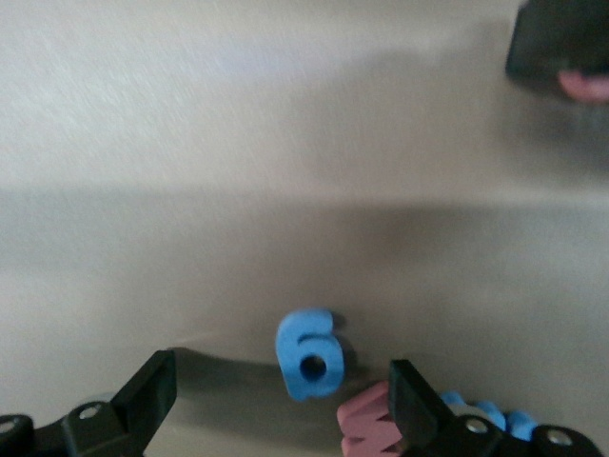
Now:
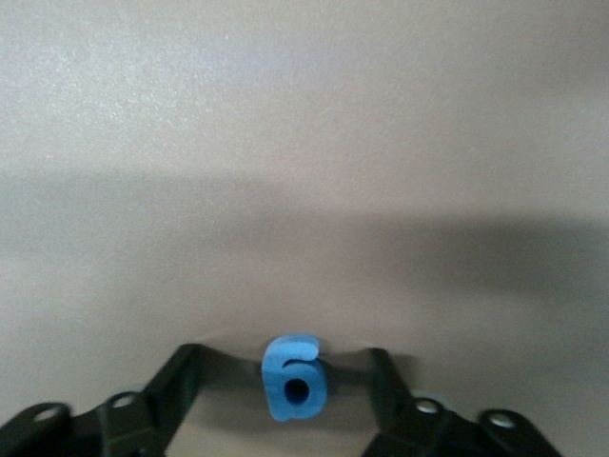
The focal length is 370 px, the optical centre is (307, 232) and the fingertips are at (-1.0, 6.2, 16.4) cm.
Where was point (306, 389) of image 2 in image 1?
[322, 365]
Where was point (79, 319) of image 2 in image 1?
[74, 328]
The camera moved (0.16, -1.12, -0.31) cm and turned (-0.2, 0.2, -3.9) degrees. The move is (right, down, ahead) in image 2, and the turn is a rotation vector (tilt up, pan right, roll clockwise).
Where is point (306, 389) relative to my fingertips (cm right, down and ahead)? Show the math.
Match in image 1: (322, 365)
Lens distortion: small
With the camera's turn undone = (322, 365) rotated by (0.2, -0.2, 3.9) degrees = (312, 364)
Disparity in y = 364 − 389 = -25 px
Pixels from centre = 364 − 232 = 132 px
Depth = (focal length × move down − pixels from centre × move ahead) / disparity = (370 × (-1.12) − 132 × (-0.31)) / (-25) = (-414.4 − (-40.92)) / (-25) = -373.48 / (-25) = 14.9 cm
Right of the camera = (x − centre x) × depth / focal length = (306 − 307) × 14.9 / 370 = 0.0 cm
Down from the camera = (y − centre y) × depth / focal length = (389 − 232) × 14.9 / 370 = 6.3 cm
From the fingertips = (right, down, depth) − fingertips = (0.0, 6.3, 14.9) − (-1.0, 6.2, 16.4) = (1.0, 0.1, -1.5) cm
If I closed now, would that point be between the fingertips? yes
